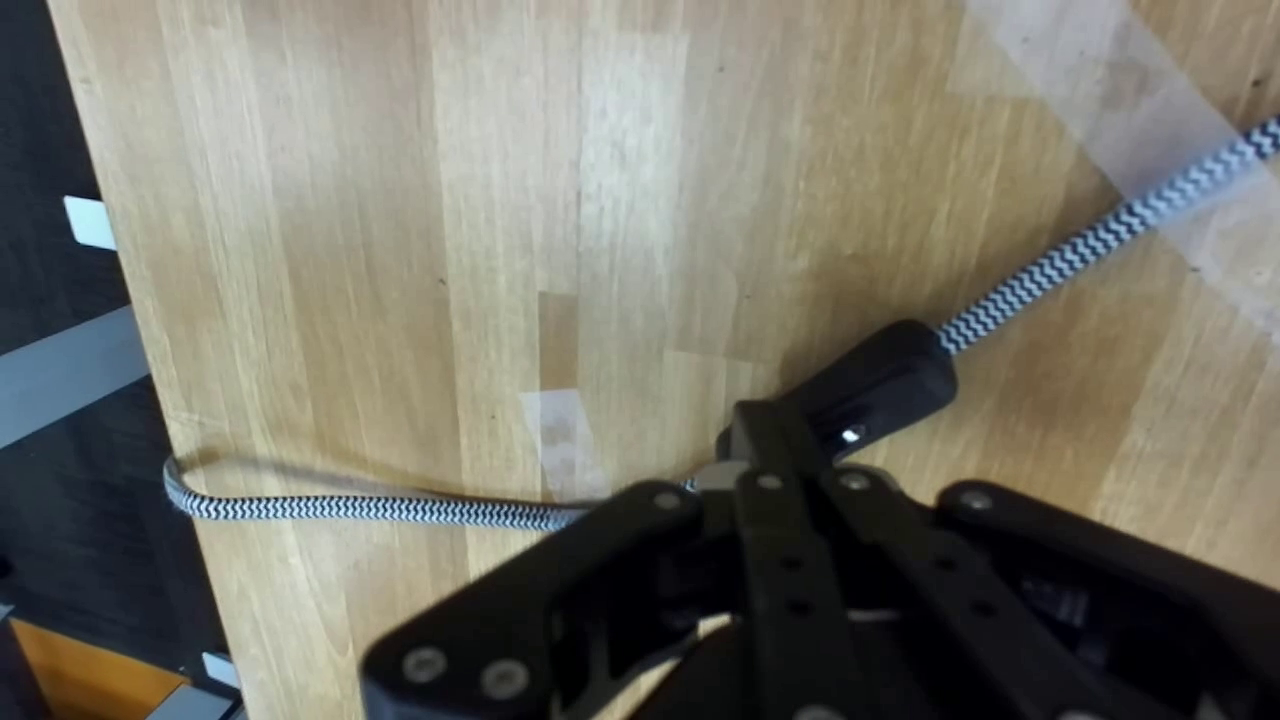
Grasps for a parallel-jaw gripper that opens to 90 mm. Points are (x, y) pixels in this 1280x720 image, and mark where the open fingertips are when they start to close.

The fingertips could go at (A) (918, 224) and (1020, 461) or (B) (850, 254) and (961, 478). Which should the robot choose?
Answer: B

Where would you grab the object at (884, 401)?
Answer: [[831, 309], [942, 446]]

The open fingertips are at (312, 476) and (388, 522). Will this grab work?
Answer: No

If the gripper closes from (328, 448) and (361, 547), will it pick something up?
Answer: Yes

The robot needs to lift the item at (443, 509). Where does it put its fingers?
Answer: [[338, 461], [361, 535]]

